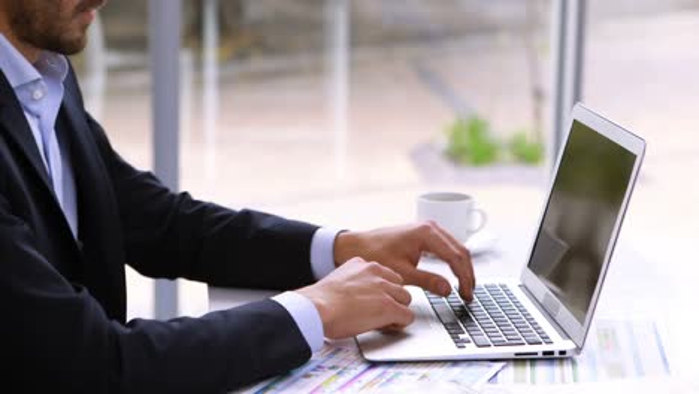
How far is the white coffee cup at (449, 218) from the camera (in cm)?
251.5
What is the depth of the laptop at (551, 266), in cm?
215.8
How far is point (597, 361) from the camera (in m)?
2.09
